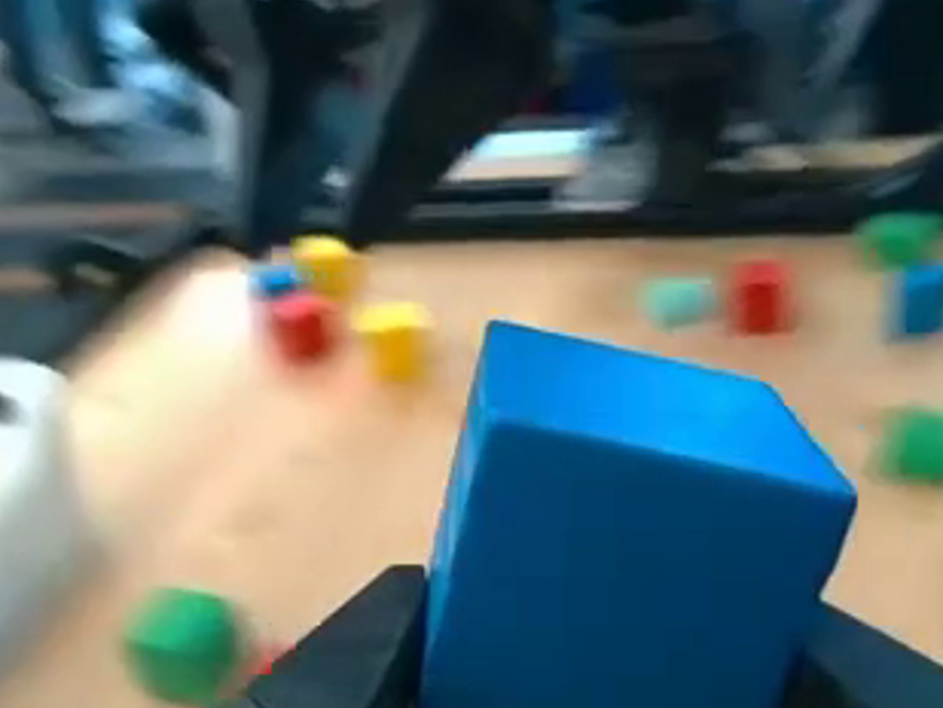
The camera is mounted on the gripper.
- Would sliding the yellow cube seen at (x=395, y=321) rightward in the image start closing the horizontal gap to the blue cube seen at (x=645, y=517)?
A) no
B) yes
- B
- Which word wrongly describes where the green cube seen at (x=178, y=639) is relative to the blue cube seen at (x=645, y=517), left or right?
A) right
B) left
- A
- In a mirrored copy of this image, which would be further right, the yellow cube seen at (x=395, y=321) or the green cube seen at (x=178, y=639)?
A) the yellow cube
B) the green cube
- B
